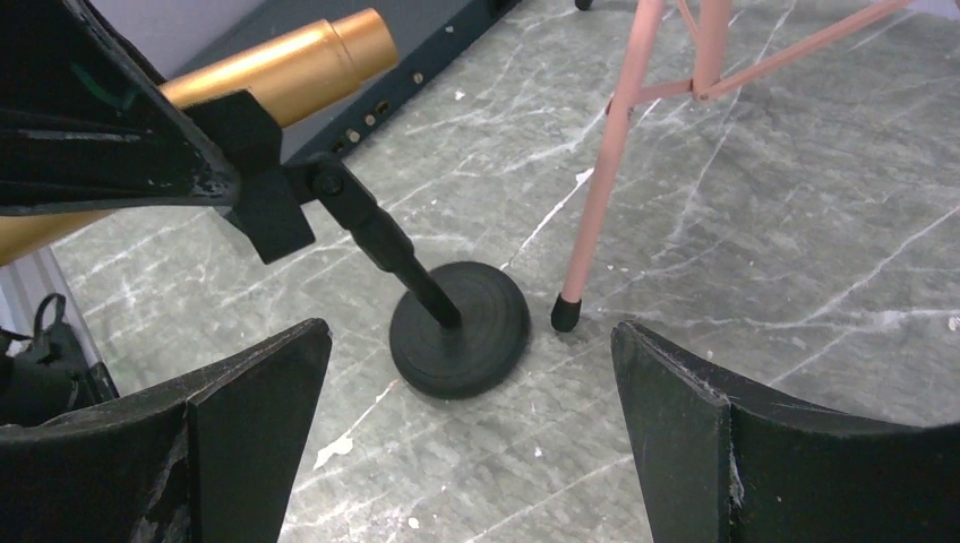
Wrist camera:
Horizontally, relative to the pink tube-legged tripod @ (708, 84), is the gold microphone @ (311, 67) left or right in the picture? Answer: left
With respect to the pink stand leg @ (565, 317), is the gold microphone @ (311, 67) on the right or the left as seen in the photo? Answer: left
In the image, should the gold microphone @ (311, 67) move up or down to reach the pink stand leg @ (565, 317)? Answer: down
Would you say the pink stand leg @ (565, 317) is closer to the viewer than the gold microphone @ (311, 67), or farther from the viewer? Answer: farther
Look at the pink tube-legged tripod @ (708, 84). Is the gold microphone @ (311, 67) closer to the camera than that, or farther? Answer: closer
